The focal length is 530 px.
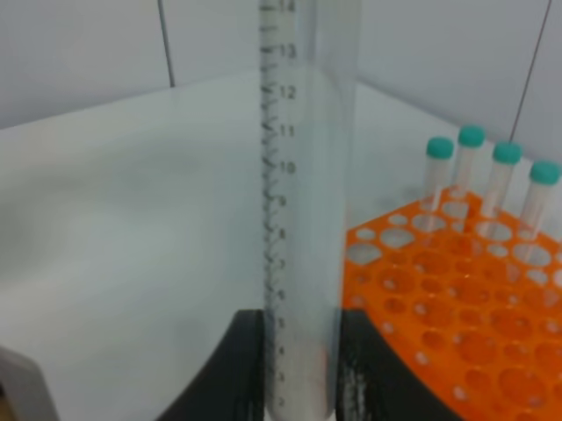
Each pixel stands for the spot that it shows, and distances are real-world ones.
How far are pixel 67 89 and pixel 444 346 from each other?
0.630 metres

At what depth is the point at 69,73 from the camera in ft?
2.459

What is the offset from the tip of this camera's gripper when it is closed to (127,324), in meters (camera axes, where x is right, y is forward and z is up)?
(-0.034, -0.012, 0.007)

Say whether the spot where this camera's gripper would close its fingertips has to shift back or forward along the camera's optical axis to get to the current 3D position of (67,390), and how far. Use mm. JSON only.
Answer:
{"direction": "back", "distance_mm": 35}

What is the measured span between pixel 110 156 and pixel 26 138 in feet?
0.414

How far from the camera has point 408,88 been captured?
0.843 metres

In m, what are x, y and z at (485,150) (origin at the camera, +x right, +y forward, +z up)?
(0.255, 0.680, 0.077)

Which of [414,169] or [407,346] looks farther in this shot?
[414,169]

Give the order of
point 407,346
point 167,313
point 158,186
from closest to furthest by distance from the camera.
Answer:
1. point 407,346
2. point 167,313
3. point 158,186

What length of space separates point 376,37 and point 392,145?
25.5cm

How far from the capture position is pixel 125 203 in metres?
0.580

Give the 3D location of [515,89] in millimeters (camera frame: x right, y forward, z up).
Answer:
(295, 683, 154)

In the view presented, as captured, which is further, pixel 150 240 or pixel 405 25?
pixel 405 25

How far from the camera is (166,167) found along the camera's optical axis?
0.642 meters

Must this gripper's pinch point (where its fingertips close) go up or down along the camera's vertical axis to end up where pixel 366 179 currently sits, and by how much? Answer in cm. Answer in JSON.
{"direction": "up", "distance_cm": 6.7}

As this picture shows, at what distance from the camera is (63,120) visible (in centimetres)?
74.0

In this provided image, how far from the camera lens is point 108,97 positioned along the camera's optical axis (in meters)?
0.799

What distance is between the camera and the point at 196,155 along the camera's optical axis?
664 millimetres

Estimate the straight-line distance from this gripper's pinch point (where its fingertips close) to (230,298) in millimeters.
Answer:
349

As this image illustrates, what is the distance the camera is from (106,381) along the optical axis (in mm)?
98

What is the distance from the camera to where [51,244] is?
52.2cm

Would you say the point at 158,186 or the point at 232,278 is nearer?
the point at 232,278

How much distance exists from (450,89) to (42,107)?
0.577 meters

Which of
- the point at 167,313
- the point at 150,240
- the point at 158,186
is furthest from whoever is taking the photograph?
the point at 158,186

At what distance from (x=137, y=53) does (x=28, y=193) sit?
29.4 cm

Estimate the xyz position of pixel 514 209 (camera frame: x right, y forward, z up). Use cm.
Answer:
(24.7, 57.6, 0.2)

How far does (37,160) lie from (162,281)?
0.926 feet
